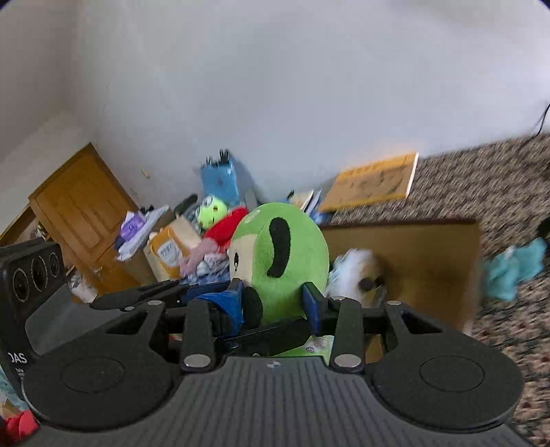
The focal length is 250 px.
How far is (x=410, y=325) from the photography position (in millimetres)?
76

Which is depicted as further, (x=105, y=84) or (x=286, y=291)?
(x=105, y=84)

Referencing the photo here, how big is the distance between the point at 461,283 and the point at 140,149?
1.669 m

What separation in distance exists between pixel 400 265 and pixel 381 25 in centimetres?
49.4

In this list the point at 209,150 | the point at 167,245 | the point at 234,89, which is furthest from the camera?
the point at 209,150

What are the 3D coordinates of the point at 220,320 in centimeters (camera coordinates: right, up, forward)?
(-2.0, -3.6, 8.9)

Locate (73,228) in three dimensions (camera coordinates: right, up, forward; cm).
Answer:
(-192.1, -4.6, 190.4)

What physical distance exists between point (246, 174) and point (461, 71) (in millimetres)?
836

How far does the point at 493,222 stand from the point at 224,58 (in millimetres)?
815

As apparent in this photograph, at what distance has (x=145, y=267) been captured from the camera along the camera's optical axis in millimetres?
1054

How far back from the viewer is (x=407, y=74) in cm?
44.5

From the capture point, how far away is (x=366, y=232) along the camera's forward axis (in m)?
0.324

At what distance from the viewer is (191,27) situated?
633 millimetres

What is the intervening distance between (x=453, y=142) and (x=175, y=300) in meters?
0.637

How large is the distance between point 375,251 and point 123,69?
1.386 metres

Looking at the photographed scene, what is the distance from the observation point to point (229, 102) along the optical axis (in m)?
0.803

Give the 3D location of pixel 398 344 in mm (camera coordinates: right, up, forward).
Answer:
(35, -34, 61)

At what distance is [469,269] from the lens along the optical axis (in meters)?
0.239

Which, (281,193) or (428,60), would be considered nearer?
(428,60)

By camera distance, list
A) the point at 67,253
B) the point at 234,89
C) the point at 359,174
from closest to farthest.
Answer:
the point at 359,174
the point at 234,89
the point at 67,253

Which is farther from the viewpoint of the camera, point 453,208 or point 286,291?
point 453,208

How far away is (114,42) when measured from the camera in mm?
852

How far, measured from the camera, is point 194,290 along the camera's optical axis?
191 millimetres
